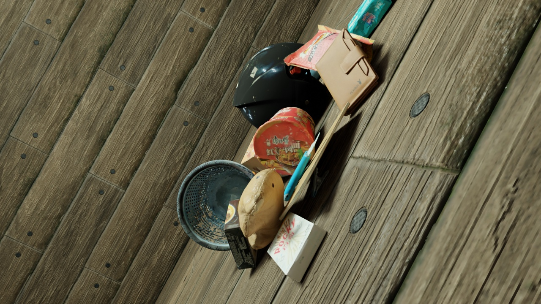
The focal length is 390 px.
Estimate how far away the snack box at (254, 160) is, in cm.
97.7
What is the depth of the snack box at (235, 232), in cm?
84.8
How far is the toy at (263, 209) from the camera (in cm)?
72.2
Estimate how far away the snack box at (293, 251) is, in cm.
63.2
